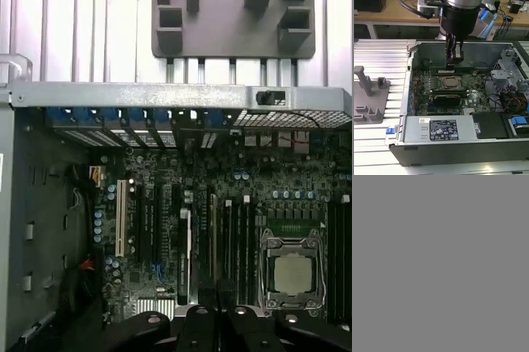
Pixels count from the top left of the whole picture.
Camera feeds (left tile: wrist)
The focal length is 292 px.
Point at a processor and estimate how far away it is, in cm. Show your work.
Location: (293, 273)
Opposite edges: (292, 253), (292, 294)
Apparent size = 294 - 253 = 41 px
True size ≈ 4.8 cm
Distance from the camera = focal length * true size / apparent size = 292 * 4.8 / 41 = 34.2 cm
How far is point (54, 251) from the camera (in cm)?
25.6
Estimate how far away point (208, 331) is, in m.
0.10
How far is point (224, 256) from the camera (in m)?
0.34
